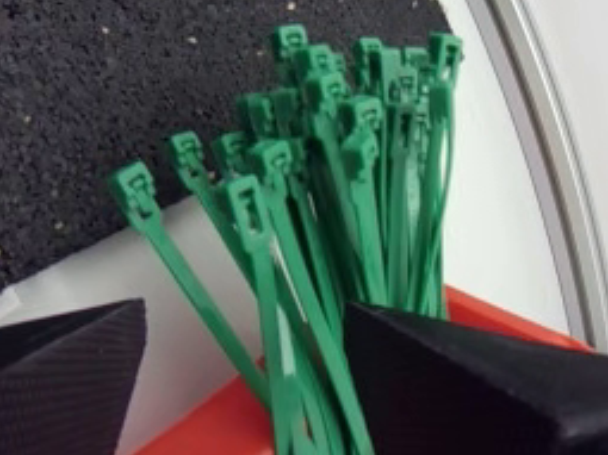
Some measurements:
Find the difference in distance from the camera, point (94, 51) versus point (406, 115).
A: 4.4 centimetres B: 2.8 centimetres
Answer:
B: 2.8 centimetres
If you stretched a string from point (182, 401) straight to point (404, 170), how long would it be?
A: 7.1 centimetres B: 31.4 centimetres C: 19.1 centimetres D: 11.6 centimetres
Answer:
D: 11.6 centimetres
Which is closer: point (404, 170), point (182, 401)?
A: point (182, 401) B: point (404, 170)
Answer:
B: point (404, 170)
